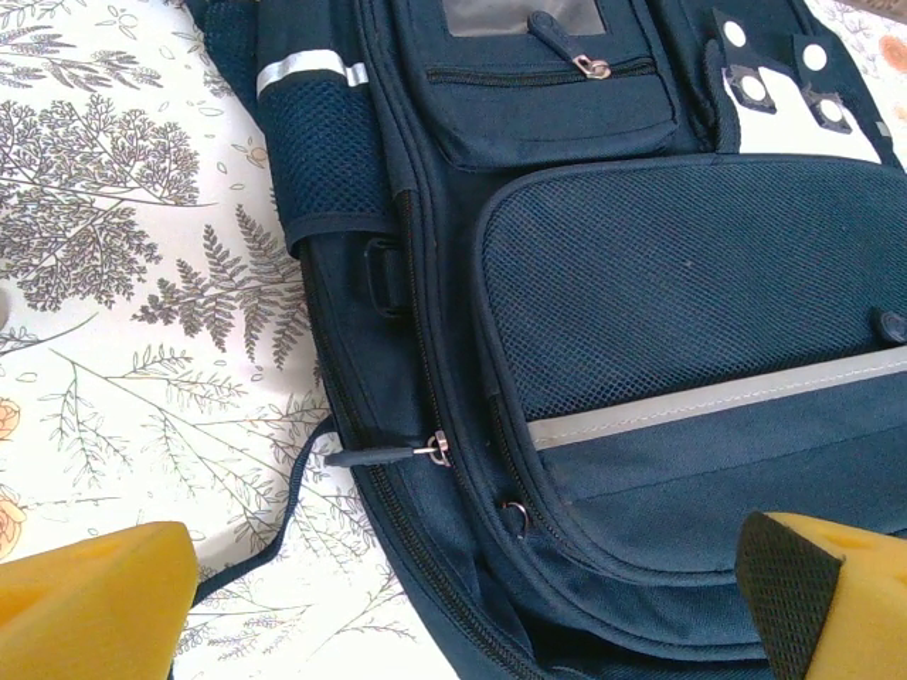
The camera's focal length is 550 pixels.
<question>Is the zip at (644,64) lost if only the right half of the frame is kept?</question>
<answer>no</answer>
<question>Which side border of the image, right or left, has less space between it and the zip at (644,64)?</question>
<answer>right</answer>
